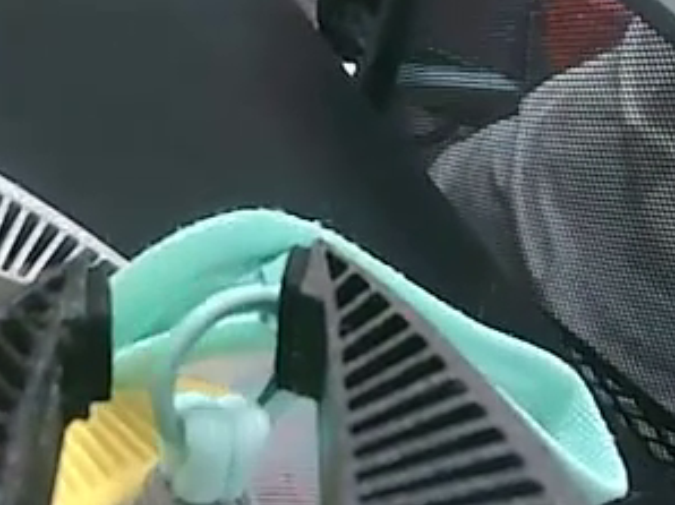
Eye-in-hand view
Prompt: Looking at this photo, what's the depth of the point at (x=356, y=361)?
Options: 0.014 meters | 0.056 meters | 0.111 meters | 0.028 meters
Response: 0.111 meters

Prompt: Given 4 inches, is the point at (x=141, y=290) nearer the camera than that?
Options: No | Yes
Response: No

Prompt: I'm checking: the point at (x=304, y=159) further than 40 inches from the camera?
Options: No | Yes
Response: No

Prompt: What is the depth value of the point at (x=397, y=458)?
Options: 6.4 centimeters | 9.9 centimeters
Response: 9.9 centimeters

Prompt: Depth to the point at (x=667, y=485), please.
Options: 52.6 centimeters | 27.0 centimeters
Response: 52.6 centimeters

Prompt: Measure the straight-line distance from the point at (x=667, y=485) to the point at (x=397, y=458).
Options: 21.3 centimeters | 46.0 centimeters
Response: 46.0 centimeters

